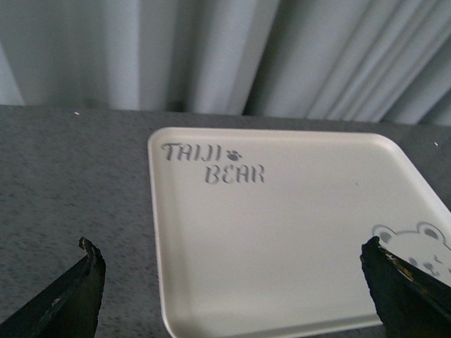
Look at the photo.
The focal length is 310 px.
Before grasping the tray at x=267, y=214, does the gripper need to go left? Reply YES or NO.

NO

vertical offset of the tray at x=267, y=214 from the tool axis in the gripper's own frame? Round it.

down 14 centimeters

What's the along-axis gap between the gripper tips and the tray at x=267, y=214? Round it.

24 centimeters

